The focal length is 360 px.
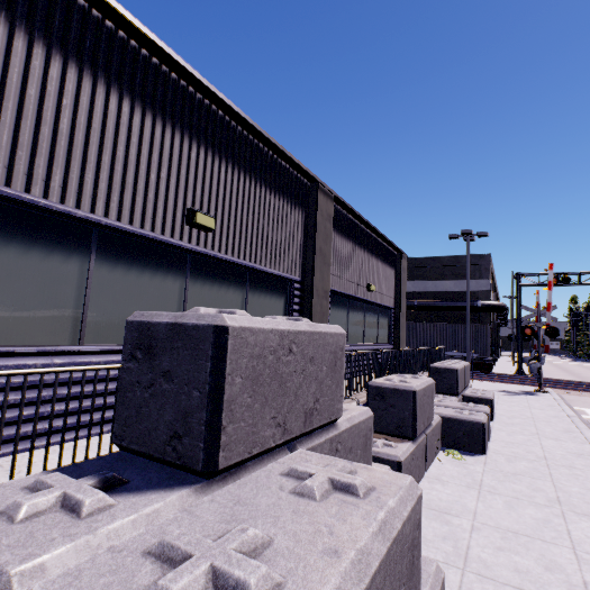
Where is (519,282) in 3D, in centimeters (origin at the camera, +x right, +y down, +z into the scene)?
(1942, -112, 3057)

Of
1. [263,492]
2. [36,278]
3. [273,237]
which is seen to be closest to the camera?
[263,492]

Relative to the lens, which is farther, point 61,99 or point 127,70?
point 127,70

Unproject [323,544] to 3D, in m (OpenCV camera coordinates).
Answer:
(0.12, 1.09, 1.60)

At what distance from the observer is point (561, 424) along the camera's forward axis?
1261cm

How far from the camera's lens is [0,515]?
172cm

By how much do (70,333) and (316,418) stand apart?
299 centimetres

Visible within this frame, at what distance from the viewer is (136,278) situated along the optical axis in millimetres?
4900

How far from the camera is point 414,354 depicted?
11634mm

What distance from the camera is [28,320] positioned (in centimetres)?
383

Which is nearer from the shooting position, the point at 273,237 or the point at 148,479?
the point at 148,479

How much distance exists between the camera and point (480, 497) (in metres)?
6.42

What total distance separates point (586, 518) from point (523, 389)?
18.4 meters

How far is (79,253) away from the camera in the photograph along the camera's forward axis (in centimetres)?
426

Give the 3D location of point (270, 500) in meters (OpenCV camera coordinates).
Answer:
(-0.13, 1.11, 1.98)

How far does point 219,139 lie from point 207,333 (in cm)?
486

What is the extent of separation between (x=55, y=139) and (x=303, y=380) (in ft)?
12.1

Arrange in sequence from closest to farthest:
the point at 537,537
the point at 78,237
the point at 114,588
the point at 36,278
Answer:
1. the point at 114,588
2. the point at 36,278
3. the point at 78,237
4. the point at 537,537

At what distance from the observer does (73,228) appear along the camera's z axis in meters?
4.20

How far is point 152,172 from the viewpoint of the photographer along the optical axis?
4.95m

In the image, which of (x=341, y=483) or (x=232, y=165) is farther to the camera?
(x=232, y=165)

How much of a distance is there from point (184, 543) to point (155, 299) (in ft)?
13.5

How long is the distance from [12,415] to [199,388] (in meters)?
2.65
